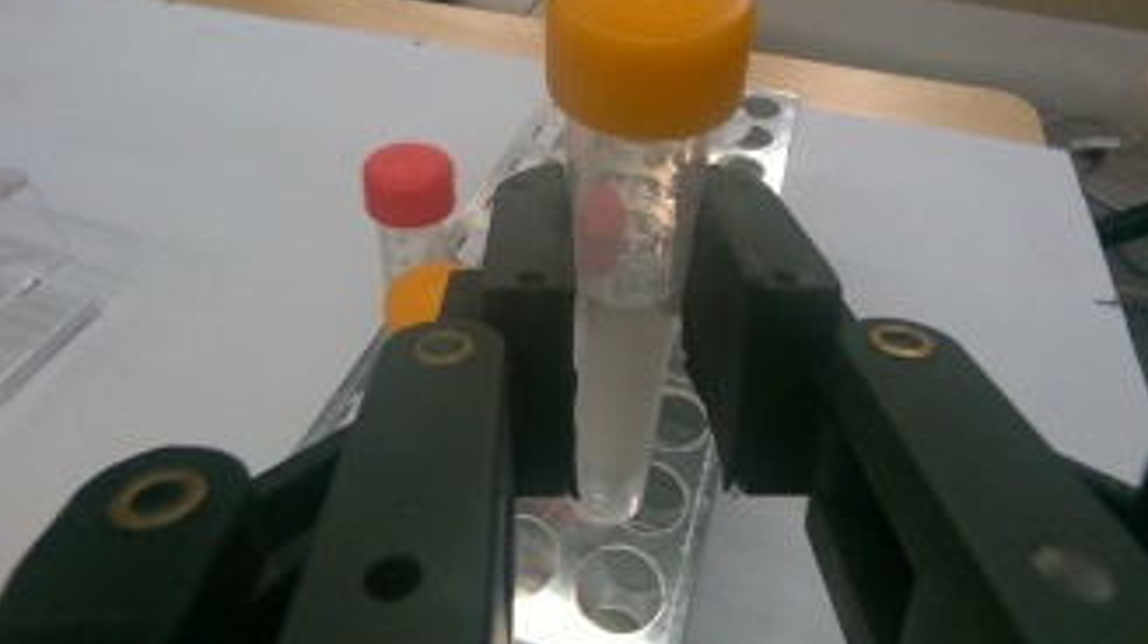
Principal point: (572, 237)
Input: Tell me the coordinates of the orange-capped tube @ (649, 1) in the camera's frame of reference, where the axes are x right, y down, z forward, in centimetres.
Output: 0.7, -2.0, 6.6
